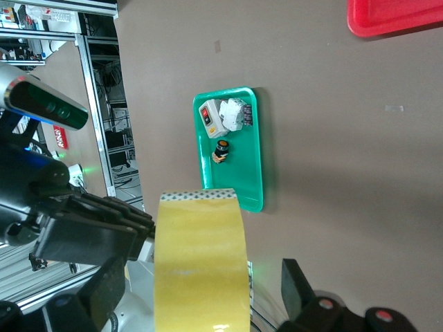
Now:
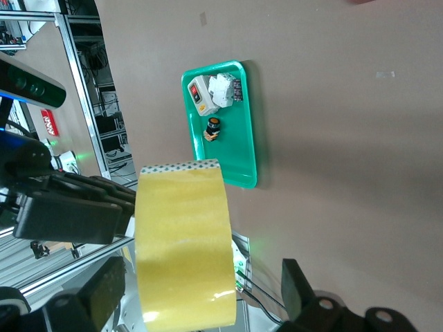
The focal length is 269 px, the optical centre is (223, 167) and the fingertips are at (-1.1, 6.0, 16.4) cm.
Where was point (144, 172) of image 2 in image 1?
[163, 199]
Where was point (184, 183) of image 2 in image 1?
[202, 213]
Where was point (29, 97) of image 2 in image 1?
[55, 120]
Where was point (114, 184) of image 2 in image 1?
[128, 206]
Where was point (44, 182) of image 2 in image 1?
[63, 202]
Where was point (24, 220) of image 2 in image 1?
[45, 241]
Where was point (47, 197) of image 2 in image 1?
[68, 218]
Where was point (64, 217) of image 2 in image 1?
[83, 239]
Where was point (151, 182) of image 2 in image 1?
[171, 210]
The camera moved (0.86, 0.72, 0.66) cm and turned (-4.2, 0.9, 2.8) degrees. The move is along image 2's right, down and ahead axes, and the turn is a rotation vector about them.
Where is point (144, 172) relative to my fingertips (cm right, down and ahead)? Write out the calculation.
In image 1: (163, 199)
Lens distortion: small
With the camera's turn undone = (163, 199) rotated by (4.2, -0.9, -2.8) degrees = (160, 182)
Parallax in x = 160 - 144 = 16 px
Pixels from centre = 160 - 223 = -63 px
Depth = (focal length · move right - pixels from centre · move ahead) / parallax = (269 · 0.86 - (-63) · 0.66) / 16 = (231.34 - (-41.58)) / 16 = 272.92 / 16 = 17.1 cm
Right of the camera = (x - centre x) · depth / focal length = (144 - 223) · 17.1 / 269 = -5.0 cm
Down from the camera = (y - centre y) · depth / focal length = (172 - 167) · 17.1 / 269 = 0.3 cm
Offset = (right, down, depth) - fingertips = (-5.0, 0.3, 17.1) - (-1.1, 6.0, 16.4) = (-3.9, -5.7, 0.7) cm
If I closed now, would that point be between the fingertips? no
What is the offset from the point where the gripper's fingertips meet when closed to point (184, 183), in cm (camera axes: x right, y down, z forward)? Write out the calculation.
In image 1: (202, 213)
Lens distortion: small
With the camera's turn undone = (202, 213) rotated by (4.2, -0.9, -2.8) degrees = (200, 194)
Parallax in x = 200 - 184 = 16 px
Pixels from centre = 200 - 223 = -23 px
Depth = (focal length · move right - pixels from centre · move ahead) / parallax = (269 · 0.86 - (-23) · 0.66) / 16 = (231.34 - (-15.18)) / 16 = 246.52 / 16 = 15.4 cm
Right of the camera = (x - centre x) · depth / focal length = (184 - 223) · 15.4 / 269 = -2.2 cm
Down from the camera = (y - centre y) · depth / focal length = (183 - 167) · 15.4 / 269 = 0.9 cm
Offset = (right, down, depth) - fingertips = (-2.2, 0.9, 15.4) - (-1.1, 6.0, 16.4) = (-1.1, -5.1, -1.0) cm
If I closed now, would that point be between the fingertips? no
